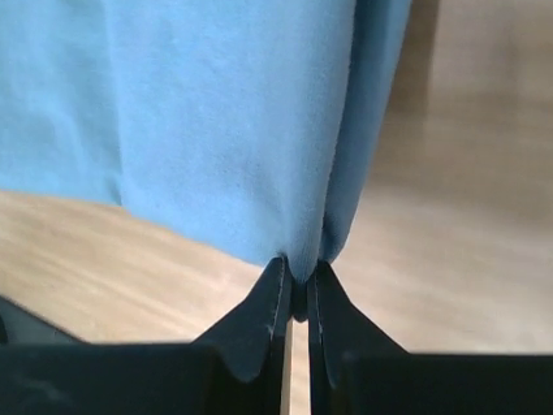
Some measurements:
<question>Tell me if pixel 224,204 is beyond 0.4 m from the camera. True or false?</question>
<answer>false</answer>
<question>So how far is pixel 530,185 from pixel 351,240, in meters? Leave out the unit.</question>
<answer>0.069</answer>
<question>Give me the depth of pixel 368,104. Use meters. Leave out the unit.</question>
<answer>0.143</answer>
